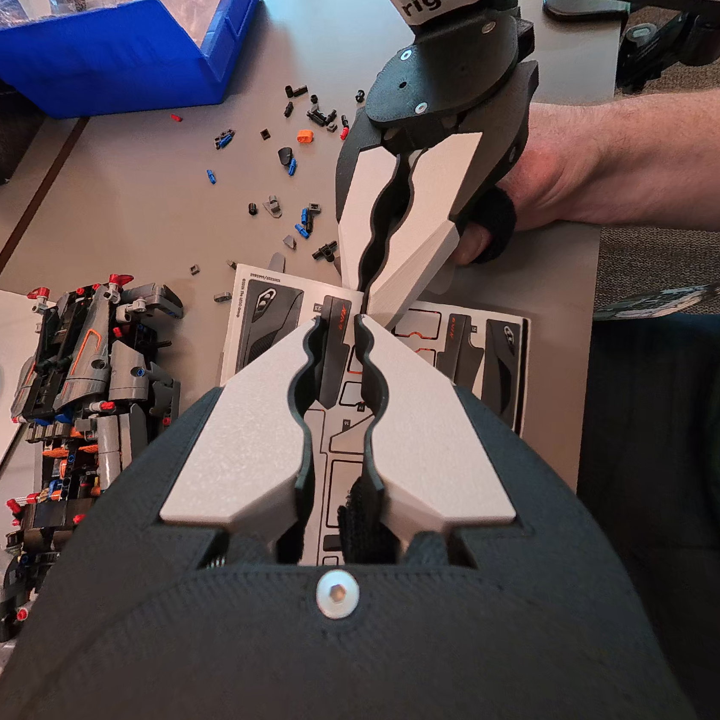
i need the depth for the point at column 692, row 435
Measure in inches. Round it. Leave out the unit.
11
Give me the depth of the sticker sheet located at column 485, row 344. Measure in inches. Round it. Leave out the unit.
7
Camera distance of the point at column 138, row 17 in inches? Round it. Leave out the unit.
12
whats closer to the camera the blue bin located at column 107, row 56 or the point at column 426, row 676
point at column 426, row 676
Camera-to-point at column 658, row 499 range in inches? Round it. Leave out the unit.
11
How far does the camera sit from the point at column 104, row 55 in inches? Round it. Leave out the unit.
13
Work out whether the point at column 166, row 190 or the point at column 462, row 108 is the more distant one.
point at column 166, row 190
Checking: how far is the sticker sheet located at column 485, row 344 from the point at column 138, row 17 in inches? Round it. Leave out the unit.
16
